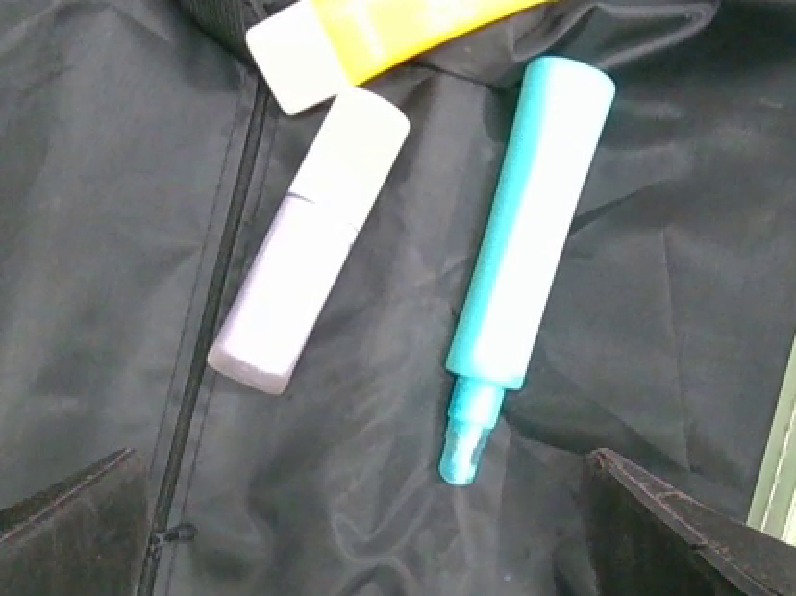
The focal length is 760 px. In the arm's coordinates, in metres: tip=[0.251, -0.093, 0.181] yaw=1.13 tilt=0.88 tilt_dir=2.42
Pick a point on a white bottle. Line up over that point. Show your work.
White bottle: pixel (343, 173)
Spot straight below the gripper: (255, 402)
Gap right in the picture ≈ 0.029 m
Gap up in the picture ≈ 0.086 m
Picture right, in the arm's axes = (cos(yaw), sin(yaw)) = (cos(1.13), sin(1.13)) = (0.427, 0.904)
Picture up, in the arm's axes = (-sin(yaw), cos(yaw)) = (-0.904, 0.427)
Move = gap right * picture right + gap up * picture up = 0.029 * (0.427, 0.904) + 0.086 * (-0.904, 0.427) = (-0.065, 0.063) m
Goal = tip + move = (0.251, -0.093) + (-0.065, 0.063) = (0.186, -0.030) m
Length of the move = sqrt((-0.065)^2 + 0.063^2) = 0.091 m
Lined up to begin with (within 0.02 m)? 0.091 >= 0.02, so no
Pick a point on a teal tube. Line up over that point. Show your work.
Teal tube: pixel (566, 93)
Spot straight below the gripper: (255, 402)
Gap right in the picture ≈ 0.117 m
Gap up in the picture ≈ 0.122 m
Picture right, in the arm's axes = (cos(yaw), sin(yaw)) = (cos(1.13), sin(1.13)) = (0.427, 0.904)
Picture up, in the arm's axes = (-sin(yaw), cos(yaw)) = (-0.904, 0.427)
Move = gap right * picture right + gap up * picture up = 0.117 * (0.427, 0.904) + 0.122 * (-0.904, 0.427) = (-0.060, 0.158) m
Goal = tip + move = (0.251, -0.093) + (-0.060, 0.158) = (0.191, 0.065) m
Length of the move = sqrt((-0.060)^2 + 0.158^2) = 0.169 m
Lined up to begin with (within 0.02 m)? 0.169 >= 0.02, so no
